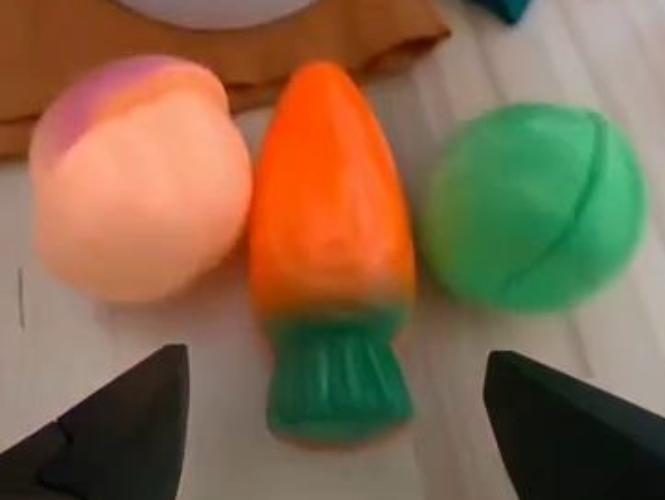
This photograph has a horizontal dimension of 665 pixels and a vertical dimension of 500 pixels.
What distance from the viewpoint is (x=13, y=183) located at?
6.02 inches

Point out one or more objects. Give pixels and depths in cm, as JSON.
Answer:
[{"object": "green ball", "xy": [536, 207], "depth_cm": 12.8}, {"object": "orange carrot", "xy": [332, 213], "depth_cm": 12.7}]

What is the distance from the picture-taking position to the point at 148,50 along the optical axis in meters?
0.171

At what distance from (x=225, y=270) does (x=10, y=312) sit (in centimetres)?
5.5

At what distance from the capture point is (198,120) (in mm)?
122

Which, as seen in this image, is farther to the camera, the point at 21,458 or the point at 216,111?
the point at 216,111

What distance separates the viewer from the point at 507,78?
0.191 metres

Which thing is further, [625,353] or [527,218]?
[625,353]

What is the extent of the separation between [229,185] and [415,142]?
7.2 cm

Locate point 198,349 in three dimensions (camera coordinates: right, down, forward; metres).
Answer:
(-0.034, 0.025, 0.148)

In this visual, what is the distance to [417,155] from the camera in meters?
0.177

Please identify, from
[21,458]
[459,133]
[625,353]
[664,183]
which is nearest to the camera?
[21,458]

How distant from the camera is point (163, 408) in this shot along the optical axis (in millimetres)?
82

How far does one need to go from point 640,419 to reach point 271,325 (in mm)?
70

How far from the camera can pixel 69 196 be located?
4.36 inches

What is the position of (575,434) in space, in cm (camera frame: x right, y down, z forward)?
(3.3, 2.5, 8.4)

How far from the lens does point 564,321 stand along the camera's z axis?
0.551 ft

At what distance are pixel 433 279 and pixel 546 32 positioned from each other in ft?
0.309
